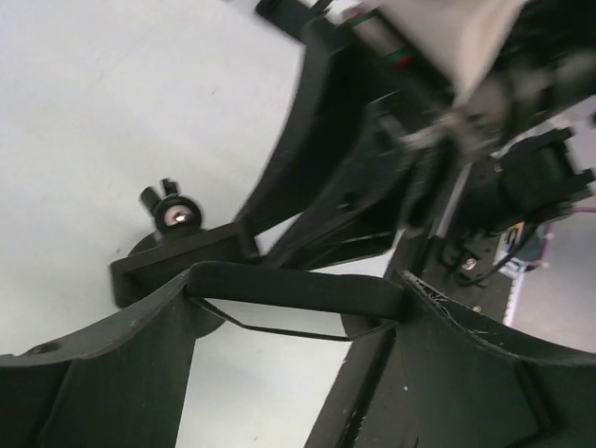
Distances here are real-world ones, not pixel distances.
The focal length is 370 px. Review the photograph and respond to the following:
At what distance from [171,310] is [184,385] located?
29 mm

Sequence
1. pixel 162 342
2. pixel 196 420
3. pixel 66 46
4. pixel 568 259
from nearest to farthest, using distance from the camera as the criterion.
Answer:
pixel 162 342 < pixel 196 420 < pixel 66 46 < pixel 568 259

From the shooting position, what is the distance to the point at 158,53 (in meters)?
0.455

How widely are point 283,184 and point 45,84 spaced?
1.194 ft

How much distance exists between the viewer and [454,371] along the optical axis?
8.3cm

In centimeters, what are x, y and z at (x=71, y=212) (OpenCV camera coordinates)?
(-22.0, -1.2, 36.0)

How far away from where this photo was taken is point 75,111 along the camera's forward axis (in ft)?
1.307

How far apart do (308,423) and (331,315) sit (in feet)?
0.924

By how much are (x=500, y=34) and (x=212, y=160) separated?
0.349 metres

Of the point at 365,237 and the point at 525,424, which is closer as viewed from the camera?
the point at 525,424

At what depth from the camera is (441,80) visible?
4.92 inches

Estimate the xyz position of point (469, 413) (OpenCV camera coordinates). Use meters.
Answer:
(0.036, 0.040, 0.076)

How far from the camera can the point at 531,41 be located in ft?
0.500

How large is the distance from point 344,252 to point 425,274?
0.276m

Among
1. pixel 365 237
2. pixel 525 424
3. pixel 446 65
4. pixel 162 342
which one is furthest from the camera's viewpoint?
pixel 365 237

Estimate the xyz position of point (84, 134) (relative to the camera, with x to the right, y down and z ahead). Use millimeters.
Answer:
(-226, -95, 392)

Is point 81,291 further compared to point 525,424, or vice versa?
point 81,291

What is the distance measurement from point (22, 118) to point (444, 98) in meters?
0.425

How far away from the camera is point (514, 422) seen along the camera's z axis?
0.061 m

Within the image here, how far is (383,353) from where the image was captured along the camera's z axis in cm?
39.4

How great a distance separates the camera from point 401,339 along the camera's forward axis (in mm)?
129

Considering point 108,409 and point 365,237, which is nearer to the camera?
point 108,409

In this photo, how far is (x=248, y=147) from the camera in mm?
442
